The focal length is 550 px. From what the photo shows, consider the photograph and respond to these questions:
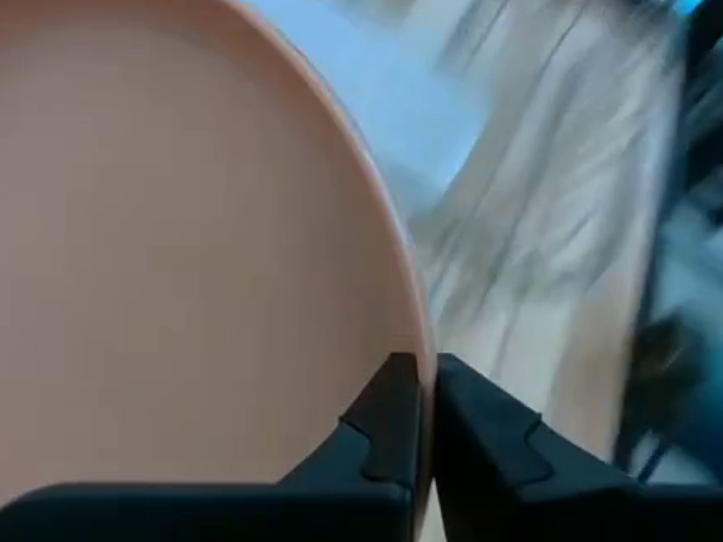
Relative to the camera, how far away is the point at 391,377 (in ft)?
0.297

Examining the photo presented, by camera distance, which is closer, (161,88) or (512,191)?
(161,88)

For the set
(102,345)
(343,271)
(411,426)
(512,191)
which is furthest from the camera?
(512,191)

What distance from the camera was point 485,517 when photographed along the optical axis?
62 millimetres

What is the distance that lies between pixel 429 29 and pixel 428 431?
493mm

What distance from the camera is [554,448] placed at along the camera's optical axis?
2.58 inches

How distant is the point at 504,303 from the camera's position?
0.390 metres

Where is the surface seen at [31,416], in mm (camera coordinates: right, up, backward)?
(-90, -40, -148)

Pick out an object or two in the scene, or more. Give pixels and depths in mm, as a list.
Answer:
- orange-tan plate [110, 279]: 141 mm

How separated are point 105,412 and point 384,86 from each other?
37.4 centimetres

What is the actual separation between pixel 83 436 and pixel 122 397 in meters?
0.016

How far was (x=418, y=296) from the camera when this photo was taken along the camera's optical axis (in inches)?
4.03

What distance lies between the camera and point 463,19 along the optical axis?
53.2 cm

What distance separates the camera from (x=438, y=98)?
46.8cm

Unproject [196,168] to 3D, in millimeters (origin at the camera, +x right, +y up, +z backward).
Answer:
(-39, 24, -130)

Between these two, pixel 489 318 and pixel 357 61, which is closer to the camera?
pixel 489 318

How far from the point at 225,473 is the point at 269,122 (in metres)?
0.086

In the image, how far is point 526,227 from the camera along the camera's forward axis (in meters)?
0.431
